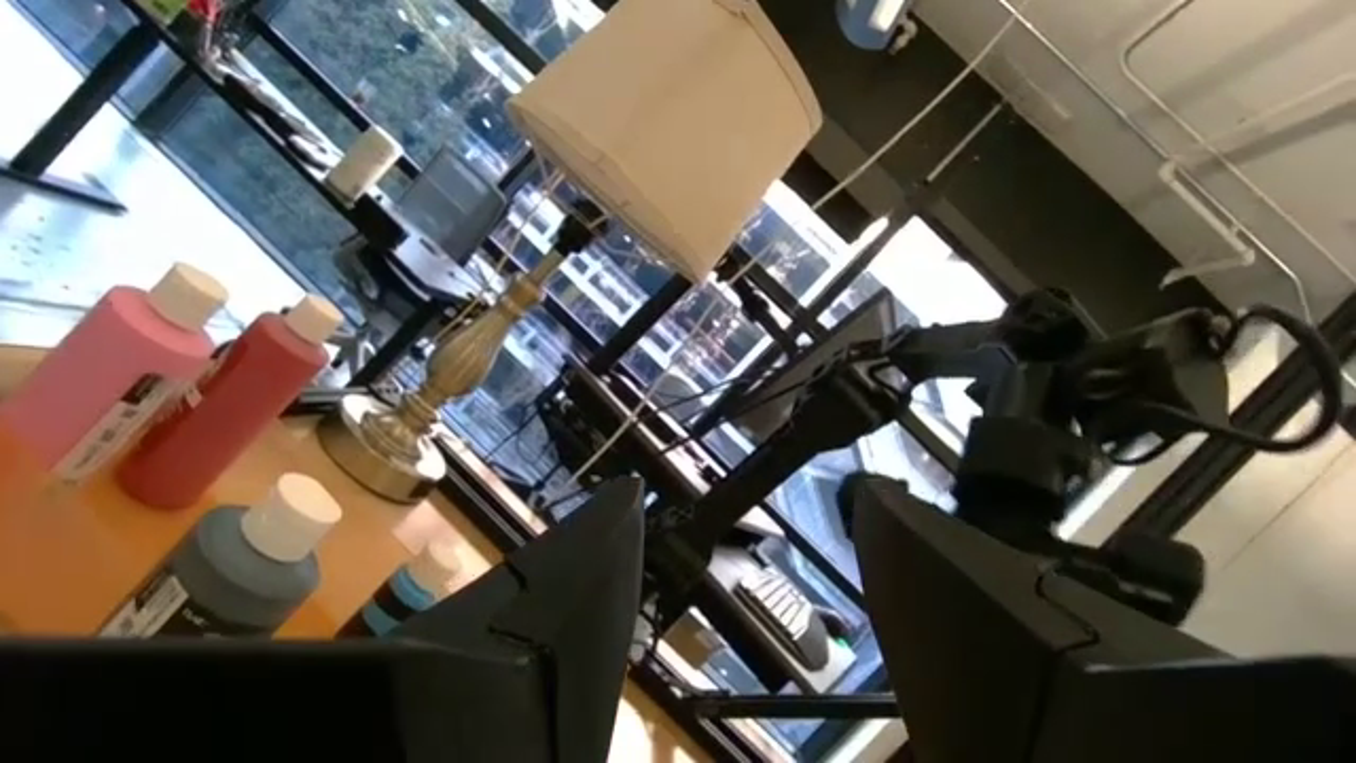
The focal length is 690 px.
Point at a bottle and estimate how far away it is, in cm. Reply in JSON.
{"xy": [191, 446], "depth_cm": 42.9}
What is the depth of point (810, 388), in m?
0.703
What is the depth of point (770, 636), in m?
1.111
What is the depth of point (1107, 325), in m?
3.538
